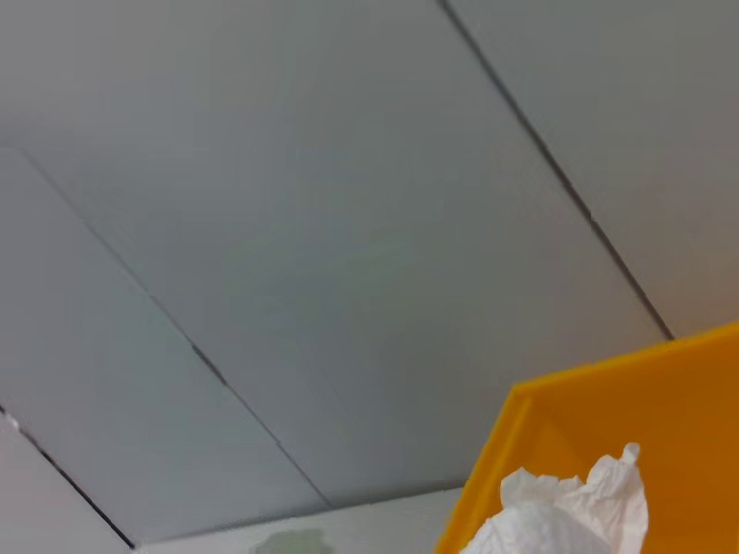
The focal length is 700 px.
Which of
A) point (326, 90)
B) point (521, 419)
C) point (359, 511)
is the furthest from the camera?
point (359, 511)

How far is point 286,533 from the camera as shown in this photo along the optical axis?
0.574 m

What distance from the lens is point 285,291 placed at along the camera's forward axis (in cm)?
56.3

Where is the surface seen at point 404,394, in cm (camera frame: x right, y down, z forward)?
(2.2, 9.3, 56.6)

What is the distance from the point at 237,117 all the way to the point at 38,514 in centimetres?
67.2

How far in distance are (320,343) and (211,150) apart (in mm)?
177

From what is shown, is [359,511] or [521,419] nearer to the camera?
[521,419]

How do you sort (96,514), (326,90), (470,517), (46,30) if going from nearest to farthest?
1. (470,517)
2. (326,90)
3. (46,30)
4. (96,514)

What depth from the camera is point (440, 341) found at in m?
0.516

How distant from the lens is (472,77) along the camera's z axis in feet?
1.299

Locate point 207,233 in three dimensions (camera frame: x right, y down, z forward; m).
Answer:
(-0.138, -0.037, 0.567)

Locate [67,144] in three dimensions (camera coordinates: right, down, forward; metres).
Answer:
(-0.255, -0.111, 0.582)

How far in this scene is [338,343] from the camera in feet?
1.863

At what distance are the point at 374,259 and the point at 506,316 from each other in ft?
0.333

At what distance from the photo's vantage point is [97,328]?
71.3 cm

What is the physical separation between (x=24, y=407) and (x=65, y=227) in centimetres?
34.7

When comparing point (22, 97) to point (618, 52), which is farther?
point (22, 97)

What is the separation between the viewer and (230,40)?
45.6cm

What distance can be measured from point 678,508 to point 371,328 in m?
0.246

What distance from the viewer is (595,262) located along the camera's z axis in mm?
425

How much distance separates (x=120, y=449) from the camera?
0.830 metres

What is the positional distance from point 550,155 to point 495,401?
204 mm

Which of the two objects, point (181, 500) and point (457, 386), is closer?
point (457, 386)
